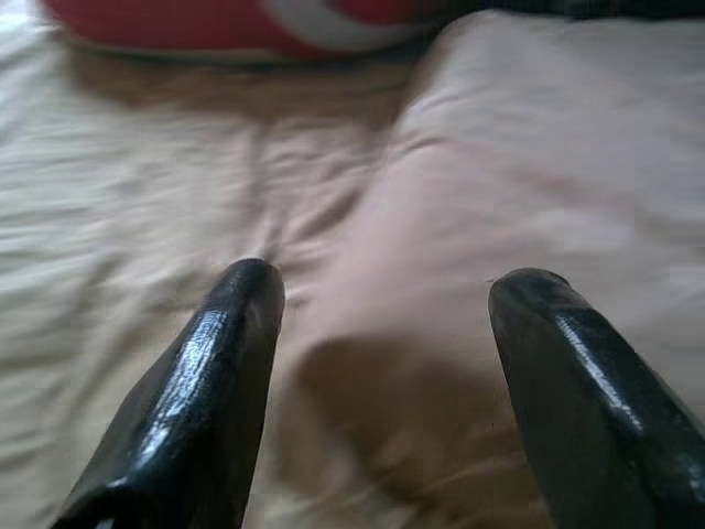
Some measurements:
### Which is nearer in depth, the surface at [413, 246] or the surface at [277, 162]? Reply in plain English.
Of the surface at [413, 246] and the surface at [277, 162], nearest the camera position is the surface at [413, 246].

### Find the distance between the surface at [370, 374] and the camera. Reply in plain English.
The camera sees the surface at [370, 374] at a depth of 226 millimeters.

### Tell me the depth offset from the surface at [459, 497] to the surface at [122, 273]. Reply in plain English.
The additional distance from the camera to the surface at [122, 273], beyond the surface at [459, 497], is 137 millimeters.

### Give the depth of the surface at [356, 503] relative to the camera. Reply in plain English.
The camera is separated from the surface at [356, 503] by 238 millimeters.

